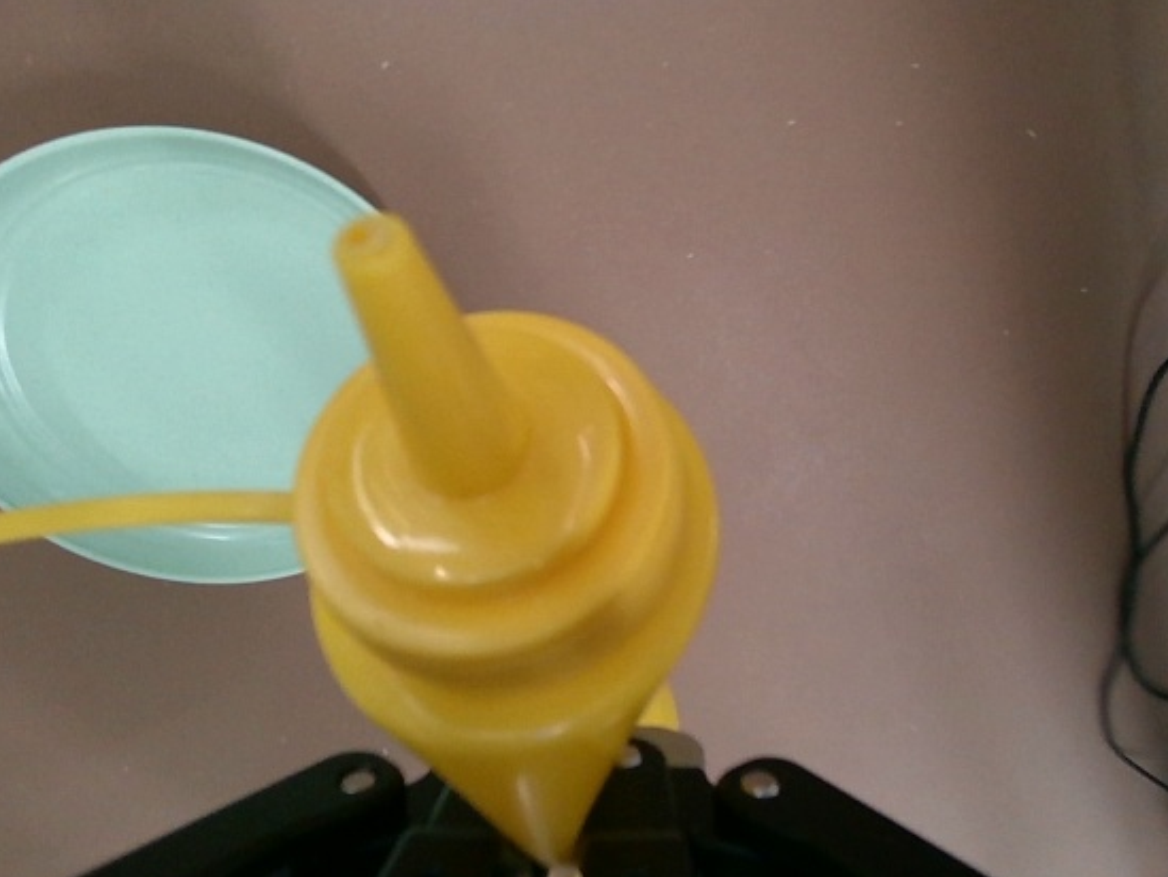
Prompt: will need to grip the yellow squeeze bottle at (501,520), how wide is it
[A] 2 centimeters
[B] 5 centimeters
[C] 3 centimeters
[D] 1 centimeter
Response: B

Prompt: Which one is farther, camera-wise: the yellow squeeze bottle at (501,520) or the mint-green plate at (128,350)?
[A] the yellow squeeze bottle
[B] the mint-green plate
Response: B

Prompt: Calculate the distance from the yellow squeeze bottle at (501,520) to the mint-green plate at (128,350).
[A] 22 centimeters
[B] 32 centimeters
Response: B

